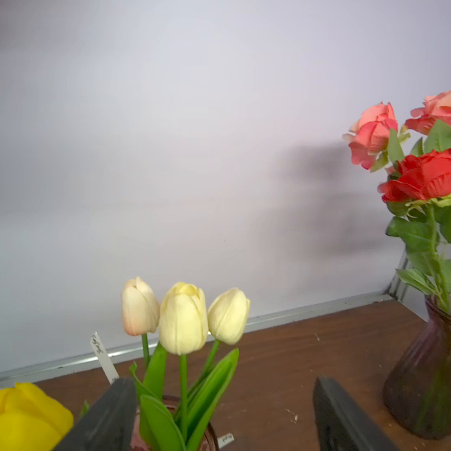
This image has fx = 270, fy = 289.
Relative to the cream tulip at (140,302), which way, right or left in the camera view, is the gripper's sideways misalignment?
Right.

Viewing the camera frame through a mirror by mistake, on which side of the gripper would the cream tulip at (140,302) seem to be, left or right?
Right.

